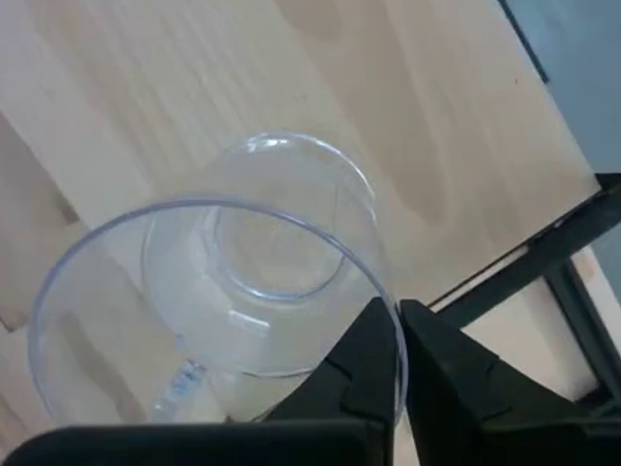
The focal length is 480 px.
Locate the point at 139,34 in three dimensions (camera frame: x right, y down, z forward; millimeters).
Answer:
(-67, -78, 198)

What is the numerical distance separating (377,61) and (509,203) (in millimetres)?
84

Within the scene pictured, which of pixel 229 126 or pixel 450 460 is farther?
pixel 229 126

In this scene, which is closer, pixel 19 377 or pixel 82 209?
pixel 82 209

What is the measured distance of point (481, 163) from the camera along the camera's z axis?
0.20 meters

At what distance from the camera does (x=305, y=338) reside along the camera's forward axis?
16.4 centimetres

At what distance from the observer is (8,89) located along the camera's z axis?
0.20 metres

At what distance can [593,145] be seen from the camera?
1154 mm

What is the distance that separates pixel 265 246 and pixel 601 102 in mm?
1273

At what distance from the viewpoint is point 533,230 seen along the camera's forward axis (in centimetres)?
20.7

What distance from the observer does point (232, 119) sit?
0.663ft

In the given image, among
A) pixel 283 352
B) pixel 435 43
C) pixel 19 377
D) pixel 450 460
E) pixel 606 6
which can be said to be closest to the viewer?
pixel 450 460

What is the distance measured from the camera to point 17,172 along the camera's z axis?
35.3cm

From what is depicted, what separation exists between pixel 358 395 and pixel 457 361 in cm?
2.0

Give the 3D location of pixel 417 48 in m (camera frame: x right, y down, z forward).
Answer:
(0.045, -0.077, 0.198)

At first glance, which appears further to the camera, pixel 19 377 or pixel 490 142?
pixel 19 377

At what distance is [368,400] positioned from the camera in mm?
62

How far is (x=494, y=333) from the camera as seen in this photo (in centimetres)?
36.8

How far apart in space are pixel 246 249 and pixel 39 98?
0.353ft

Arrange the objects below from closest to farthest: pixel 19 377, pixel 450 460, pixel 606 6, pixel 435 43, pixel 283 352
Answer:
1. pixel 450 460
2. pixel 283 352
3. pixel 435 43
4. pixel 19 377
5. pixel 606 6

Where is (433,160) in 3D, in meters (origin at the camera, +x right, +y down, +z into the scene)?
(0.053, -0.031, 0.204)

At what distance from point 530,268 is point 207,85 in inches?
5.81

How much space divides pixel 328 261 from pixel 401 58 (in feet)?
0.30
